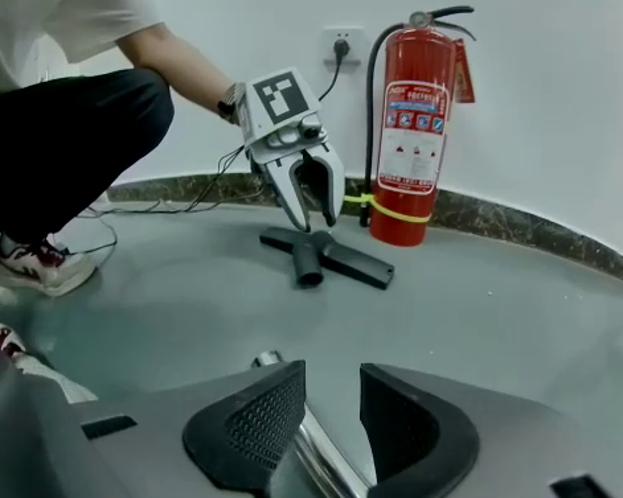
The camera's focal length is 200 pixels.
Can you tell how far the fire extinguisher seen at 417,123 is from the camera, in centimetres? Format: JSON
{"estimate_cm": 28.5}
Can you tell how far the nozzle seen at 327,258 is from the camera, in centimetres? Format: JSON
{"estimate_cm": 32.3}
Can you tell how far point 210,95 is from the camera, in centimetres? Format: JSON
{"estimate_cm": 25.1}
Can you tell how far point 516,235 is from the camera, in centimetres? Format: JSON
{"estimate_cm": 40.4}
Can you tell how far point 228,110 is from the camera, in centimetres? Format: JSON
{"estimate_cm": 26.4}
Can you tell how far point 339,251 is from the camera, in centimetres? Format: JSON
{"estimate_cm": 32.7}
